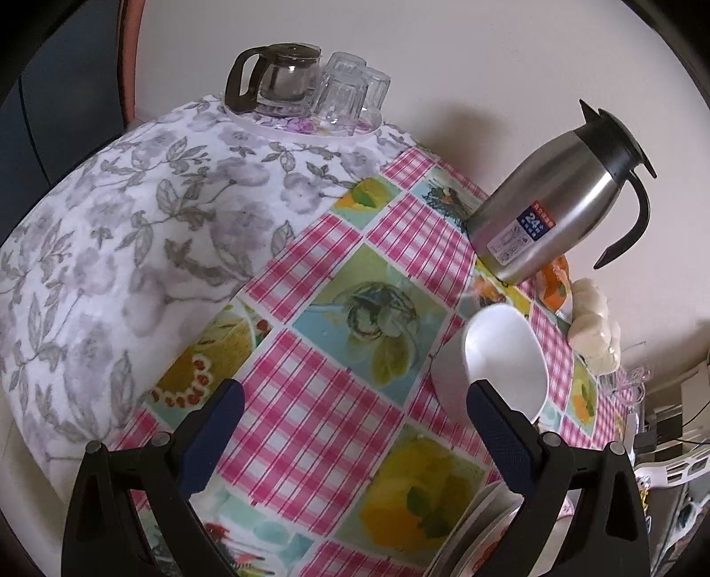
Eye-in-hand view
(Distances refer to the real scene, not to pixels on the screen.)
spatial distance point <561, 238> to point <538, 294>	12.4 centimeters
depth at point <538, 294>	34.6 centimeters
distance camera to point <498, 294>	32.0 centimeters
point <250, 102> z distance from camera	29.3 centimeters
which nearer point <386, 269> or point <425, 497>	point <425, 497>
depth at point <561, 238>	24.6 centimeters
